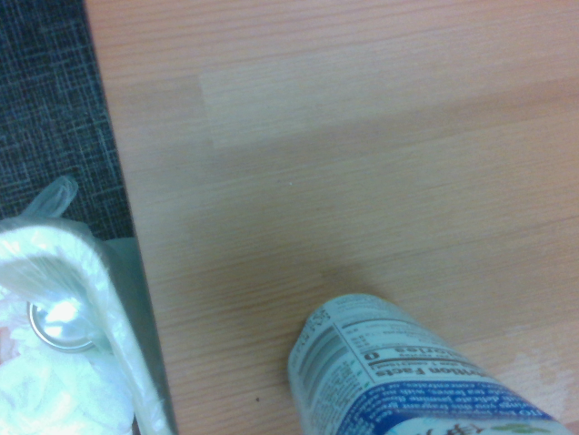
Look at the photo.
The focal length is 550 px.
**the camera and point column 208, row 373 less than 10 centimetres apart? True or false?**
False

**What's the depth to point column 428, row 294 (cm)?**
18.4 centimetres

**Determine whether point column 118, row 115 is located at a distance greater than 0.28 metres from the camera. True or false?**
False

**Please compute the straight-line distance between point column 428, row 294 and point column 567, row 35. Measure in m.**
0.096 metres

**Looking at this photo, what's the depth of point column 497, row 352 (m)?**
0.188 metres

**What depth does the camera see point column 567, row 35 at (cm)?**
18.1 centimetres

